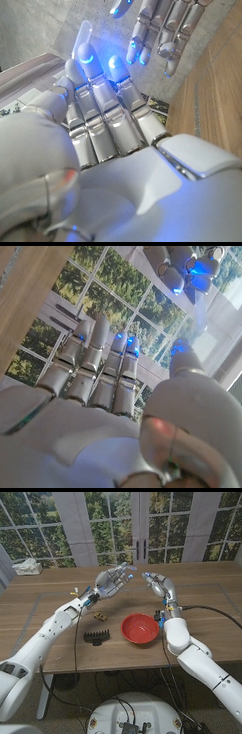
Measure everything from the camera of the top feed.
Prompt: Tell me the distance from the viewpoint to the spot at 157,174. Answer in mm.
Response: 65 mm

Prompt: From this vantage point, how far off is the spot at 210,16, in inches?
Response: 28.0 in

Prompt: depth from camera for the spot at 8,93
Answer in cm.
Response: 66.4 cm

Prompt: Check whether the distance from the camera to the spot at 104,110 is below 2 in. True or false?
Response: False

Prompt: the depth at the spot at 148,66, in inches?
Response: 36.1 in

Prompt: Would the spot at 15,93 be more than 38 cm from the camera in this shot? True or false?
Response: True

